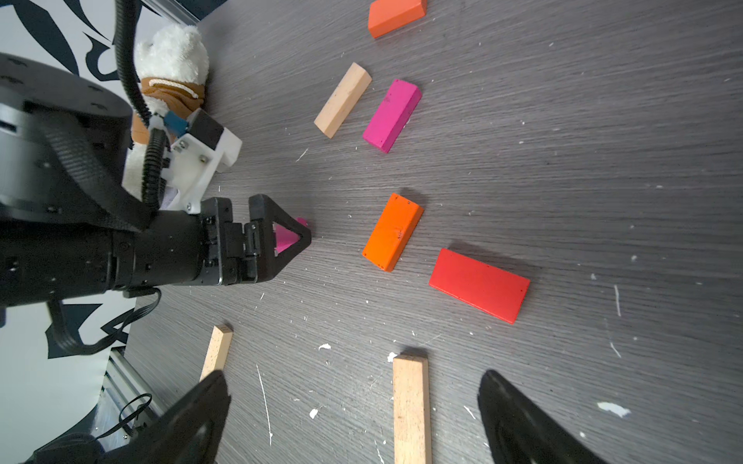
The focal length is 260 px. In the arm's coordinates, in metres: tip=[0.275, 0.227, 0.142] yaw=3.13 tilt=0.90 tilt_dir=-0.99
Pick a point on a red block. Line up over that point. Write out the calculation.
Red block: at (491, 289)
Going straight down, the gripper lands at: (457, 342)
Error right in the image ≈ 0.030 m
Error up in the image ≈ 0.035 m
Image right, in the arm's axes = (cos(yaw), sin(yaw)) = (cos(3.13), sin(3.13)) = (-1.000, 0.012)
Image up, in the arm's axes = (-sin(yaw), cos(yaw)) = (-0.012, -1.000)
Move = error right * image right + error up * image up = 0.030 * (-1.000, 0.012) + 0.035 * (-0.012, -1.000) = (-0.030, -0.035) m
Goal = tip + move = (0.275, 0.227) + (-0.030, -0.035) = (0.245, 0.192) m
Length of the move = sqrt((-0.030)^2 + (-0.035)^2) = 0.046 m
Lined up before the move (within 0.02 m)? 0.046 >= 0.02, so no
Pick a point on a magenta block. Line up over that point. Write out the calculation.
Magenta block: at (393, 113)
Going straight down, the gripper lands at: (457, 342)
Error right in the image ≈ -0.037 m
Error up in the image ≈ 0.188 m
Image right, in the arm's axes = (cos(yaw), sin(yaw)) = (cos(3.13), sin(3.13)) = (-1.000, 0.012)
Image up, in the arm's axes = (-sin(yaw), cos(yaw)) = (-0.012, -1.000)
Move = error right * image right + error up * image up = -0.037 * (-1.000, 0.012) + 0.188 * (-0.012, -1.000) = (0.035, -0.188) m
Goal = tip + move = (0.275, 0.227) + (0.035, -0.188) = (0.310, 0.039) m
Length of the move = sqrt(0.035^2 + (-0.188)^2) = 0.191 m
Lined up before the move (within 0.02 m)? 0.191 >= 0.02, so no
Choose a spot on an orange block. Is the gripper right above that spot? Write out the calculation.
Orange block: at (396, 224)
Going straight down, the gripper lands at: (457, 342)
Error right in the image ≈ -0.040 m
Error up in the image ≈ 0.088 m
Image right, in the arm's axes = (cos(yaw), sin(yaw)) = (cos(3.13), sin(3.13)) = (-1.000, 0.012)
Image up, in the arm's axes = (-sin(yaw), cos(yaw)) = (-0.012, -1.000)
Move = error right * image right + error up * image up = -0.040 * (-1.000, 0.012) + 0.088 * (-0.012, -1.000) = (0.039, -0.088) m
Goal = tip + move = (0.275, 0.227) + (0.039, -0.088) = (0.314, 0.139) m
Length of the move = sqrt(0.039^2 + (-0.088)^2) = 0.096 m
Lined up (within 0.02 m)? 0.096 >= 0.02, so no
